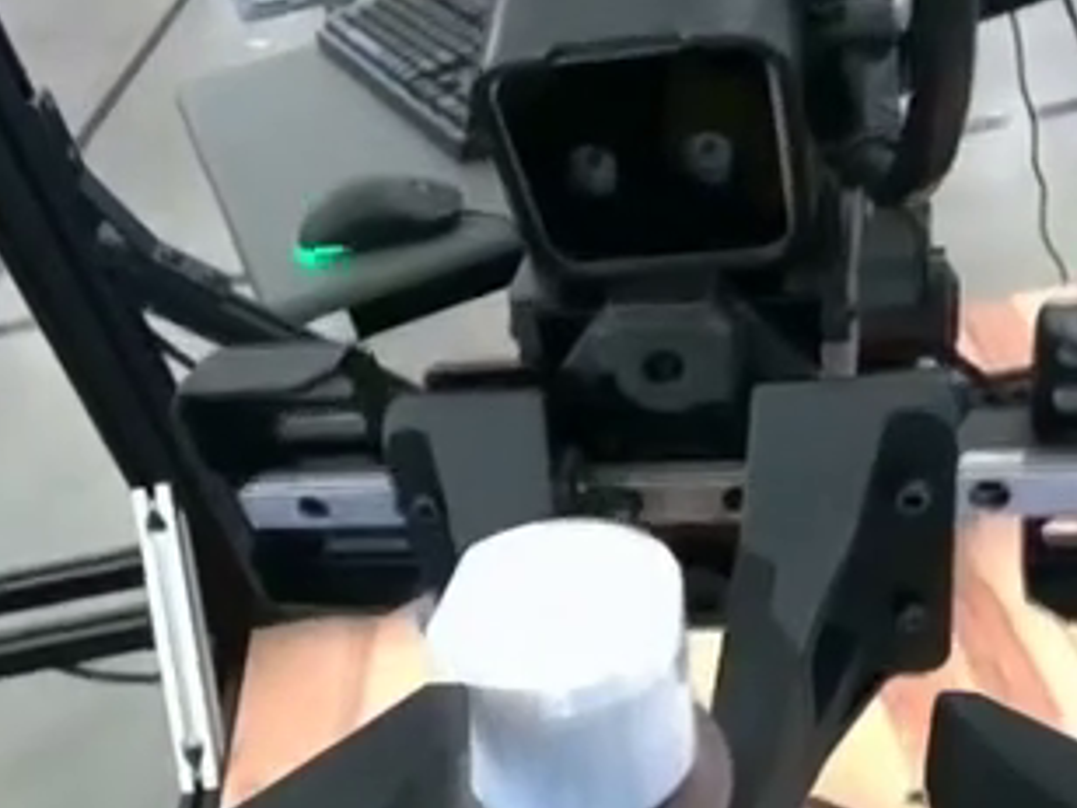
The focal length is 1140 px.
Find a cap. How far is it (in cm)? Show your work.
Location: (561, 620)
Edges: (466, 687), (686, 667)
Size in pixels = √((686 - 466)² + (687 - 667)²) = 221 px
Real size ≈ 2.1 cm
Depth = focal length · real size / size in pixels = 1140 · 2.1 / 221 = 10.8 cm
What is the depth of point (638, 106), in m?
0.17
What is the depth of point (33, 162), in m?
0.46
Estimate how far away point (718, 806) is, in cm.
12.3
